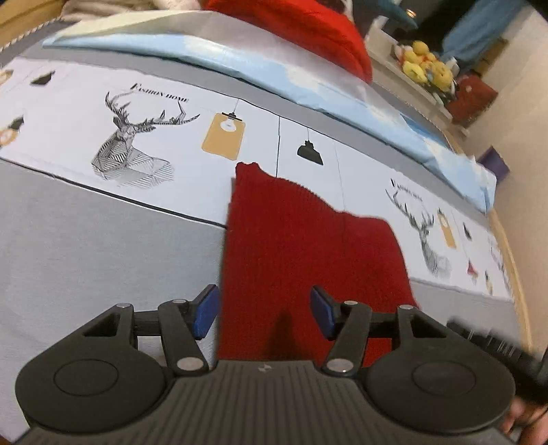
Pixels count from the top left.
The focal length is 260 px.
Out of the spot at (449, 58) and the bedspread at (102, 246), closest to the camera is the bedspread at (102, 246).
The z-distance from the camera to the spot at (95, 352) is 5.6 cm.
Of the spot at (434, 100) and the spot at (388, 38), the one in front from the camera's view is the spot at (434, 100).
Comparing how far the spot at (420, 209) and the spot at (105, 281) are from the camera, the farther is the spot at (420, 209).
